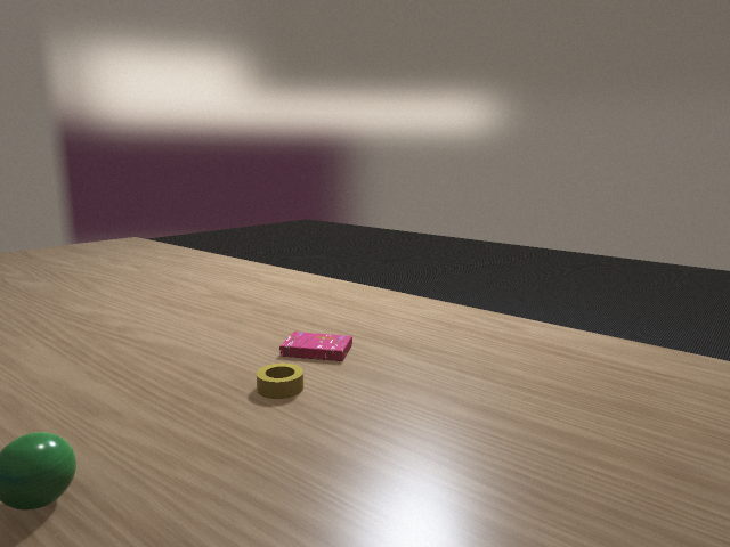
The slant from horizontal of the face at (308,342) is 1 degree.
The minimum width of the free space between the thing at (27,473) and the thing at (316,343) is 289 mm.
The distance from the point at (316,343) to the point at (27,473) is 359 mm.
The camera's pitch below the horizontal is 13 degrees.
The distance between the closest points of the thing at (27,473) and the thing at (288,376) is 192 mm.
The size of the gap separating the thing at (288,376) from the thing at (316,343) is 63 mm.
